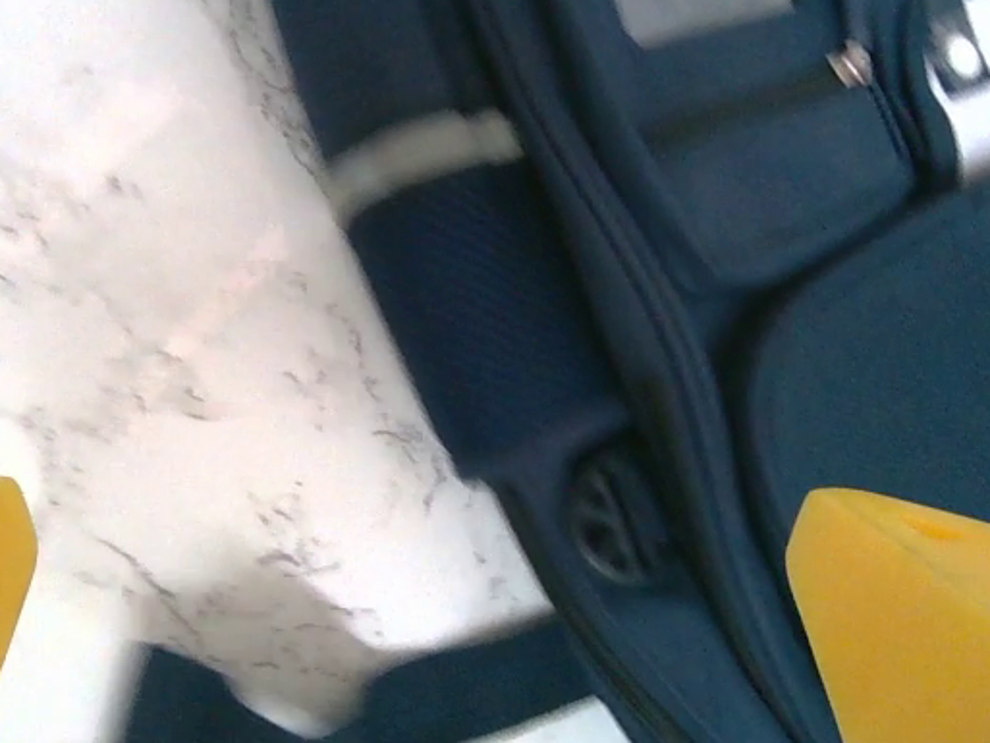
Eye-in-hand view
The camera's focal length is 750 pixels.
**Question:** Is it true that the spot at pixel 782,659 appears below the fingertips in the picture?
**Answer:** Yes.

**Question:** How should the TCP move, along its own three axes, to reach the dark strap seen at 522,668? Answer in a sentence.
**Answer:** The hand-frame displacement from the fingertips to the dark strap seen at 522,668 is 2.9 centimeters right, 11.1 centimeters down and 5.5 centimeters forward.

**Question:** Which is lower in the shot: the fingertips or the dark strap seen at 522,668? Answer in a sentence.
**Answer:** In the shot, the dark strap seen at 522,668 appears lower than the fingertips.

